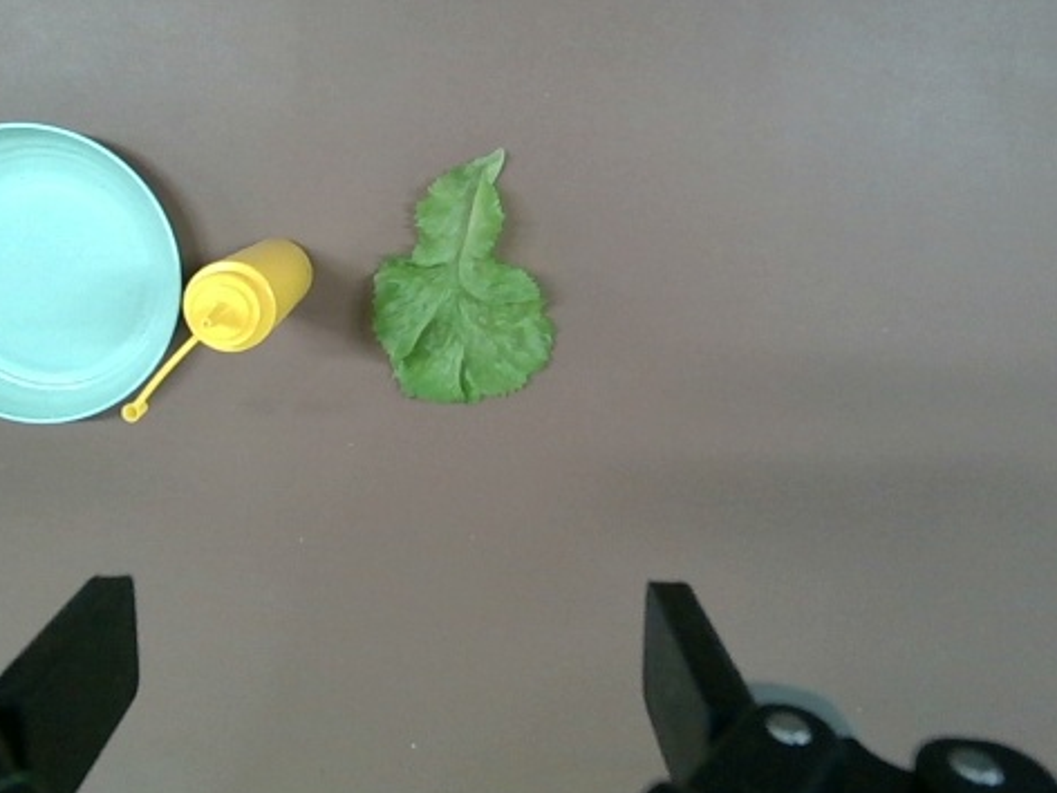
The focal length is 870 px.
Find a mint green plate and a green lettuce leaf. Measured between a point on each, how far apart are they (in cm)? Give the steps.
Mint green plate: at (32, 272), depth ≈ 58.3 cm
Green lettuce leaf: at (462, 308), depth ≈ 57.2 cm
Difference across the image ≈ 29.1 cm
Depth difference = 58.3 - 57.2 = 1.1 cm
Straight-line distance = sqrt(difference across the image^2 + depth difference^2) = sqrt(29.1^2 + 1.1^2) = 29.1 cm
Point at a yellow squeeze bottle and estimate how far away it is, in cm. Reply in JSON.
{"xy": [245, 299], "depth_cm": 43.3}
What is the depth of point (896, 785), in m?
0.101
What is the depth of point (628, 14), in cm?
55.4
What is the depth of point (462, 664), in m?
0.628
